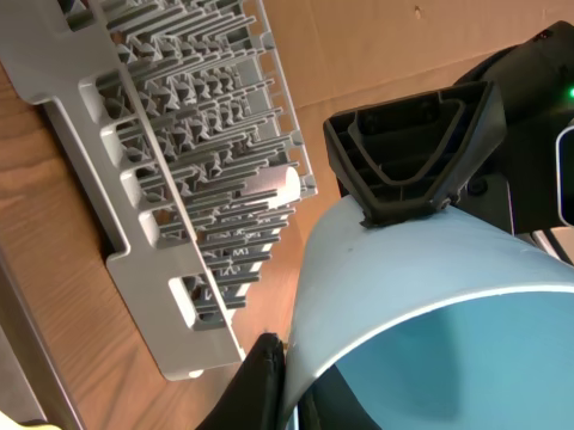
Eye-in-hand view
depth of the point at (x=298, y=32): 80.1 cm
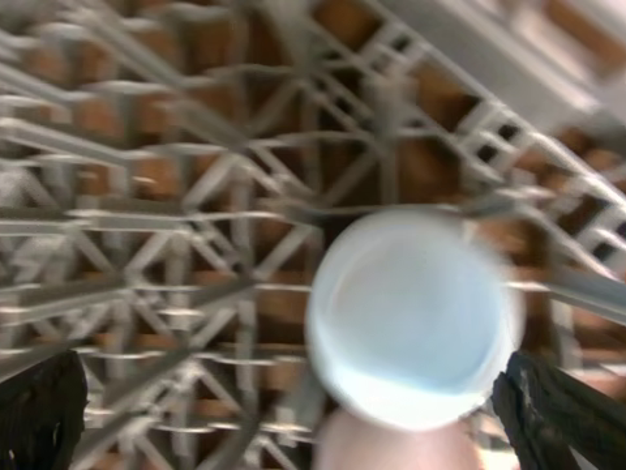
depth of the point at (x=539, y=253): 21.2 cm
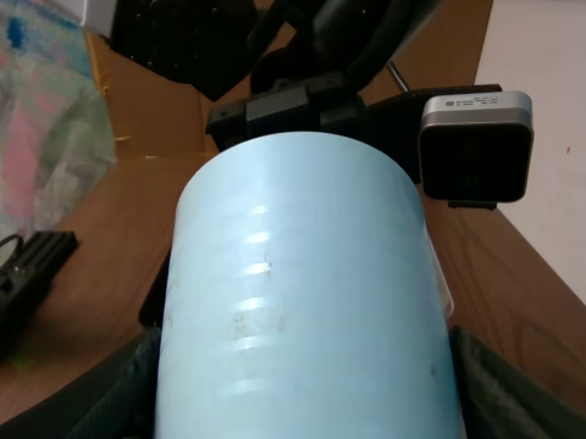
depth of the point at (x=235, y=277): 8.1 cm
